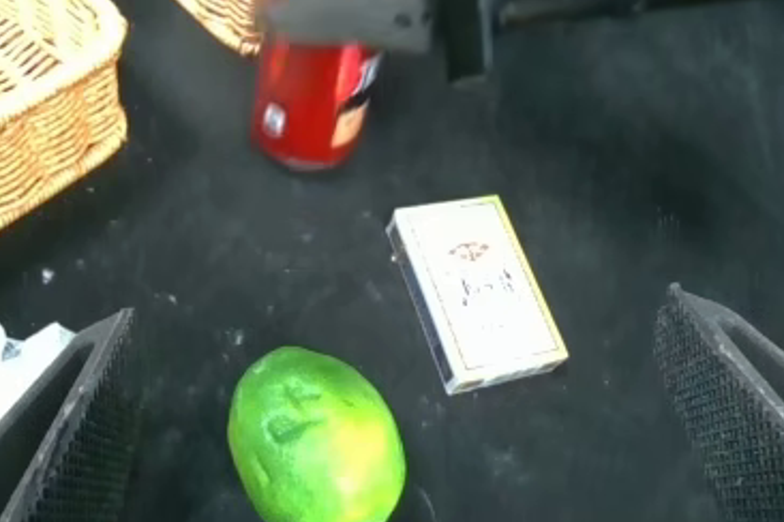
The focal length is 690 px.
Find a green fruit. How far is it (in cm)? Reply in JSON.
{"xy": [313, 446], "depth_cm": 24.9}
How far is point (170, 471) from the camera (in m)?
0.29
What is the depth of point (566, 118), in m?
0.43
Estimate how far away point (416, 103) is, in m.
0.41
